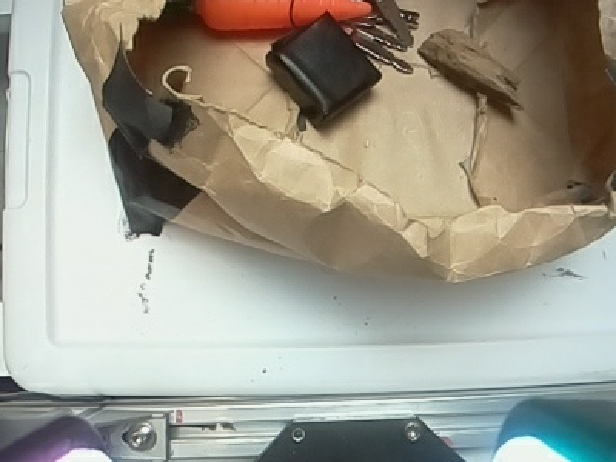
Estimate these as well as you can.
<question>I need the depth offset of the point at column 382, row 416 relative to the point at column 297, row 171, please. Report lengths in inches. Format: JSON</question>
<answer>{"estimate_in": 4.1}</answer>
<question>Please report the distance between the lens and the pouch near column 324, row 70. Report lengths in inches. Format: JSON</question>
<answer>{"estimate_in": 11.0}</answer>
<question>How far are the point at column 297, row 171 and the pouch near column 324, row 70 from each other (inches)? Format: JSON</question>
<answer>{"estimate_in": 4.7}</answer>
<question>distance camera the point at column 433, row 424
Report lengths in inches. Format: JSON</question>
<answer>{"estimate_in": 11.2}</answer>
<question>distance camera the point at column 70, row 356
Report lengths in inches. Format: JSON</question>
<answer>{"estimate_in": 11.1}</answer>
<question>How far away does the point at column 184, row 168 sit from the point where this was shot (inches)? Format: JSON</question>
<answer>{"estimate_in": 7.7}</answer>
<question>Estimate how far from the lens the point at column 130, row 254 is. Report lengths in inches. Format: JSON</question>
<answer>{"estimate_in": 11.5}</answer>
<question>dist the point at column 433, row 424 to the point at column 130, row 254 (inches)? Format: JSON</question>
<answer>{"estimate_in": 7.9}</answer>
